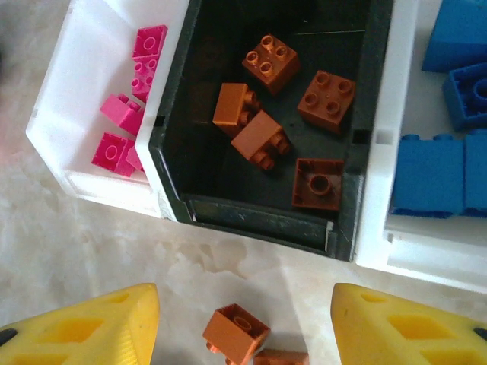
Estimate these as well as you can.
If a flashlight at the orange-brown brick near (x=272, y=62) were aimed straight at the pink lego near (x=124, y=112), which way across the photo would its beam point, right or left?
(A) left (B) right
(A) left
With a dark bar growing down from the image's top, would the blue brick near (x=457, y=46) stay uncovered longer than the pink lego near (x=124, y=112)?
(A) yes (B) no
(B) no
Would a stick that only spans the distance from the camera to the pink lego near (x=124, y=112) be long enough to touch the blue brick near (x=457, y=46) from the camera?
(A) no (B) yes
(B) yes
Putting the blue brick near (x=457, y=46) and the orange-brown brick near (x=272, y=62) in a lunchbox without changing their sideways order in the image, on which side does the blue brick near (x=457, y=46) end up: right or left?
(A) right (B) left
(A) right
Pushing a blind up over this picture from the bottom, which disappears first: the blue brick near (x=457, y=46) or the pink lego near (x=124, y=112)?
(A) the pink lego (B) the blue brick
(A) the pink lego
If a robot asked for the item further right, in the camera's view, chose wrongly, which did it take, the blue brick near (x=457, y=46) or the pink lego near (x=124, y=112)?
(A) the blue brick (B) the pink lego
(B) the pink lego
